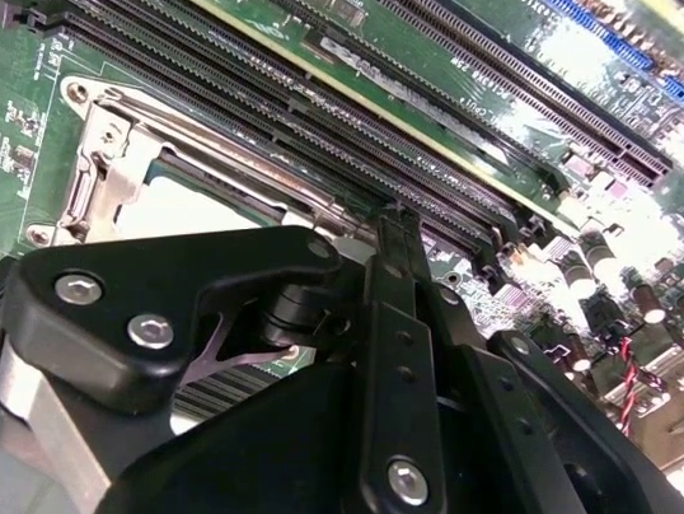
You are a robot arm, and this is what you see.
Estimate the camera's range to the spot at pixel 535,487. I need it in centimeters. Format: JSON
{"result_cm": 7.0}
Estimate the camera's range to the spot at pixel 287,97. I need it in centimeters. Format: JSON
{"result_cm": 13.5}
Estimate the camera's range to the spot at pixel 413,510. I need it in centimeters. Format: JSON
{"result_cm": 6.1}
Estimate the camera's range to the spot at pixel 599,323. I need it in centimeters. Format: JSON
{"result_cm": 16.4}
